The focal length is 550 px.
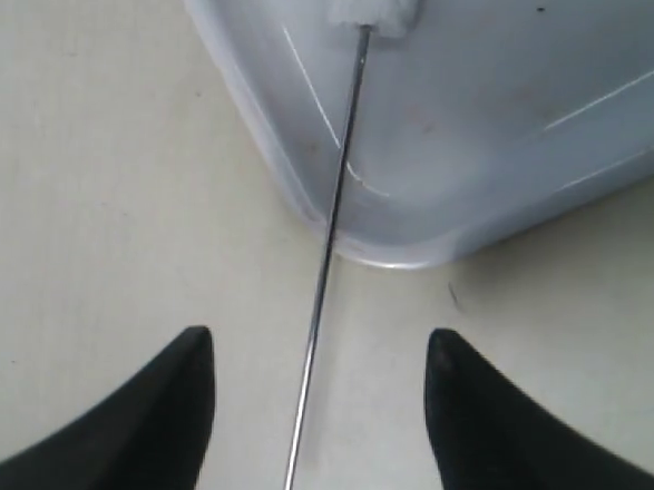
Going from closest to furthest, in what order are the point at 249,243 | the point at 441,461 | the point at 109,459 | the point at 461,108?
1. the point at 109,459
2. the point at 441,461
3. the point at 461,108
4. the point at 249,243

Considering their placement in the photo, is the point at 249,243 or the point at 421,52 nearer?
the point at 421,52

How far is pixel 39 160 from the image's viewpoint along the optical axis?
0.18 m

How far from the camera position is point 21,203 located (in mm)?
181

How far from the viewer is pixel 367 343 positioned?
0.16 meters

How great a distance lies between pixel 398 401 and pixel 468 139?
0.07 metres

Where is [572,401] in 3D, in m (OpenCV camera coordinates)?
(0.062, 0.039, 0.143)

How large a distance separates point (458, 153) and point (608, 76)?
0.121 feet

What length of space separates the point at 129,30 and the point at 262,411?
121 millimetres

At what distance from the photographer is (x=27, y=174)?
178 millimetres

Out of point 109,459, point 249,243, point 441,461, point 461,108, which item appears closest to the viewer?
point 109,459

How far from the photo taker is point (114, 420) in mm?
80

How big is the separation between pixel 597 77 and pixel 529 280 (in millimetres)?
51

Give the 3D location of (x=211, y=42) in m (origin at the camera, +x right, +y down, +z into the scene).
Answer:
(-0.032, -0.057, 0.151)

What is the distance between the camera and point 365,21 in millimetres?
139

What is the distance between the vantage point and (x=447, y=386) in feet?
0.34

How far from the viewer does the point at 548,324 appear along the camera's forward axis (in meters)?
0.14

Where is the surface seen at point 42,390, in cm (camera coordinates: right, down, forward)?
(-9.8, 5.0, 19.1)

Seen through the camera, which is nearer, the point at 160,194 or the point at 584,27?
the point at 584,27

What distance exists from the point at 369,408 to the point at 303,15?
0.361 ft

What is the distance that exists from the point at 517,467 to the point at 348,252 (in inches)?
3.13

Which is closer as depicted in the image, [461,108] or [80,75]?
[461,108]

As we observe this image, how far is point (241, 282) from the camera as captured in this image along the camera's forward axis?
16.3 cm
